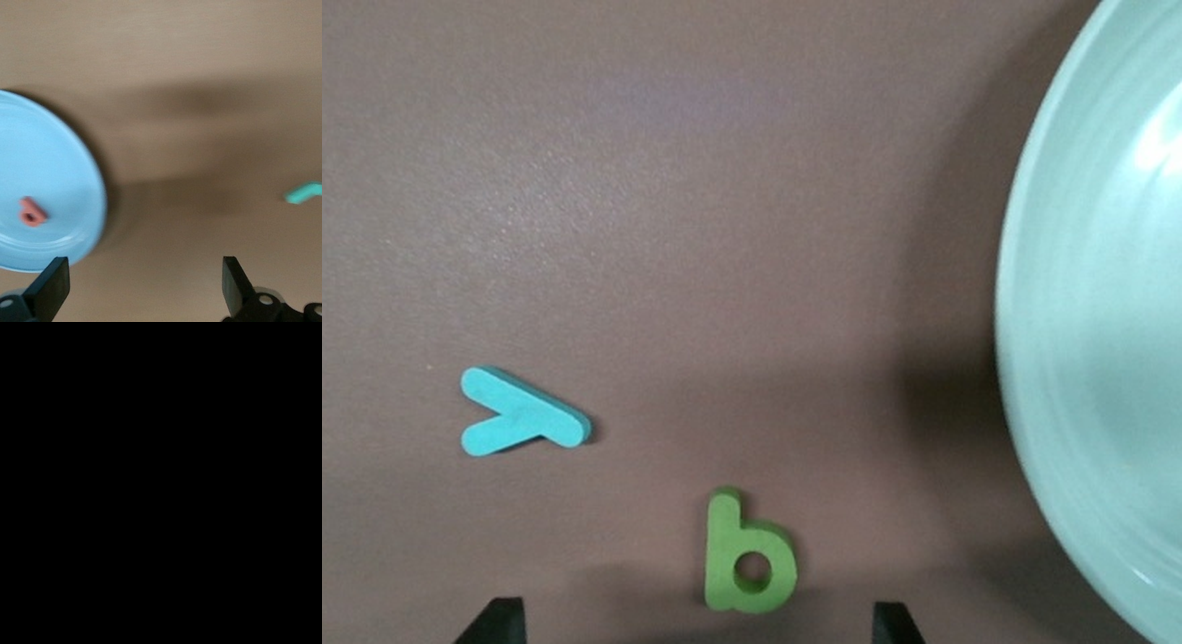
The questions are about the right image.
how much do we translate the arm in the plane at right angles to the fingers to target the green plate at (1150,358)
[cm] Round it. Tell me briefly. Jog 11 centimeters right and 7 centimeters up.
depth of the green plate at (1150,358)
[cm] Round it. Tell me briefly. About 16 centimeters.
